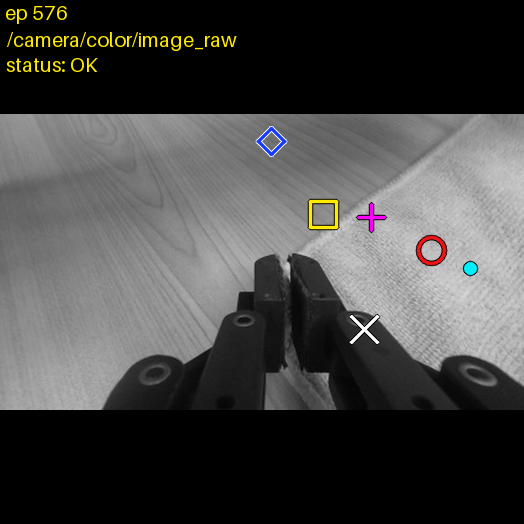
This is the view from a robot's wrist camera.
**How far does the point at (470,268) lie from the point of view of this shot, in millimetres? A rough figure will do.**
115

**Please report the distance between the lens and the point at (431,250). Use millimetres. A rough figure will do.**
122

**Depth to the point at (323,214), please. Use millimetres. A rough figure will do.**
137

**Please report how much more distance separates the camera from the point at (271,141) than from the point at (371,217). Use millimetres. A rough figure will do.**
38

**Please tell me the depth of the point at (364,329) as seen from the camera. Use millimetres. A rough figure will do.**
64

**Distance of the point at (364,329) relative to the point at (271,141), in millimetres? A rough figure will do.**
144

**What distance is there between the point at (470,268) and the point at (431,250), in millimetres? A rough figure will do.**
16

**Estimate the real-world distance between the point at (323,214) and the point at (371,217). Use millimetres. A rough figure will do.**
23

